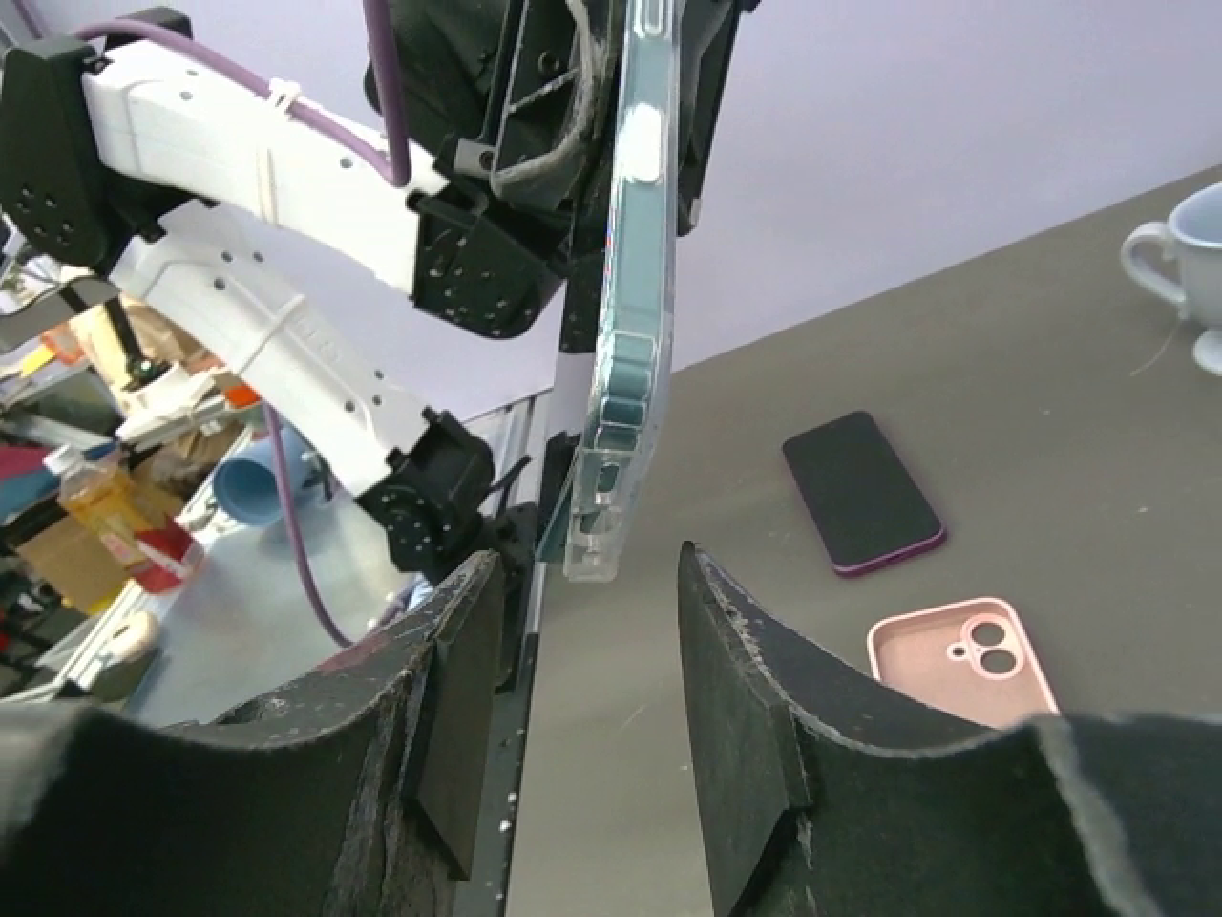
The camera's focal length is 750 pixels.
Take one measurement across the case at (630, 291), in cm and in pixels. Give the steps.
Actual size: about 1.0 cm
Opposite edges: (604, 288), (672, 296)
Apparent size = sqrt((672 - 604)^2 + (296 - 288)^2) = 68 px
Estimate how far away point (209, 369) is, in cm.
133.8
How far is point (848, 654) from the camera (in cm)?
41.4
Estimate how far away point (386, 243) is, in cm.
35.1
